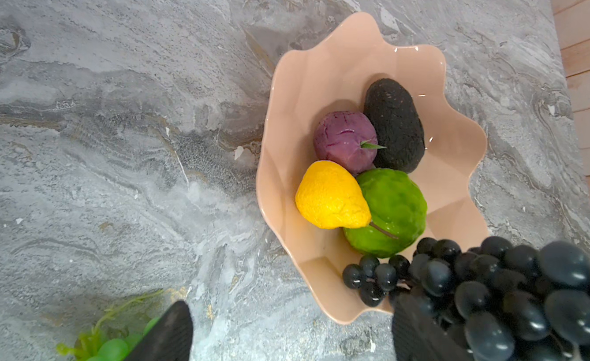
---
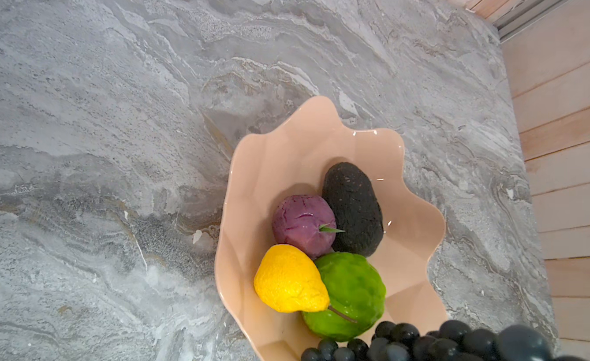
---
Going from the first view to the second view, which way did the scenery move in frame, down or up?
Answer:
down
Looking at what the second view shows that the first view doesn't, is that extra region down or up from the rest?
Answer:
up
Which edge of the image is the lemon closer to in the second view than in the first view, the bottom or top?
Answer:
bottom
